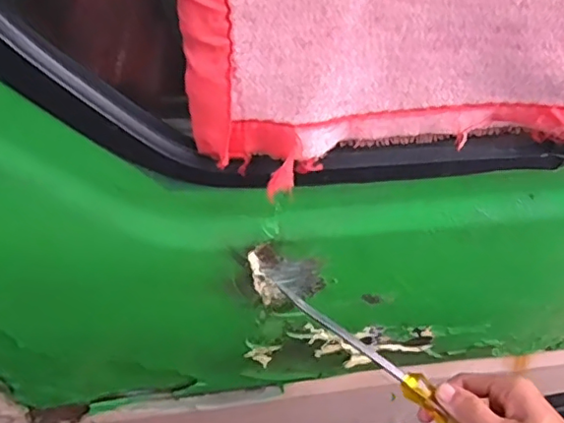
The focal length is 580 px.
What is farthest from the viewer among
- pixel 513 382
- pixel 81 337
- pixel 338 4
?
pixel 81 337

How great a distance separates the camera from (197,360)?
593mm

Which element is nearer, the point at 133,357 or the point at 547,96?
the point at 547,96

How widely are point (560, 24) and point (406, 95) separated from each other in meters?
0.10

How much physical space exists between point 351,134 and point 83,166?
0.17m

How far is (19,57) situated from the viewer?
0.32 m

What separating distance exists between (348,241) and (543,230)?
0.519ft

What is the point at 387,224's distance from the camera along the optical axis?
42.6 cm

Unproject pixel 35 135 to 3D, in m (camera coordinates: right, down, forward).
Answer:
(-0.139, -0.046, 0.365)

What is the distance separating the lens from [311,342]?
562 mm

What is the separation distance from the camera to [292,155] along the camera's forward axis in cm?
34.4

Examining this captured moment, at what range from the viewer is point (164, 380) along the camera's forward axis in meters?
0.65

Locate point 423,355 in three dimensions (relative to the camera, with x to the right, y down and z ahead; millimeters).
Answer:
(155, 156, 622)

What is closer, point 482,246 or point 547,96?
point 547,96

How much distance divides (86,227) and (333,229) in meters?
0.17

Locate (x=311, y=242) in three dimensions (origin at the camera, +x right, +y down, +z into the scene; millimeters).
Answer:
(24, 23, 440)

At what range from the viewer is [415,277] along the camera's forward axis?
485 millimetres

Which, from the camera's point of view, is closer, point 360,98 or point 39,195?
point 360,98

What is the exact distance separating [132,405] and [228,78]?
1.619 feet

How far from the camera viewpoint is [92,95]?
343 millimetres

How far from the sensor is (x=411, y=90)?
1.087 ft

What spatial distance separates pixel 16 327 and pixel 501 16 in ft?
1.44

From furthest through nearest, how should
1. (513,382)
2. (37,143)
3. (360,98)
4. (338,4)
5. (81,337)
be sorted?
(81,337)
(513,382)
(37,143)
(360,98)
(338,4)
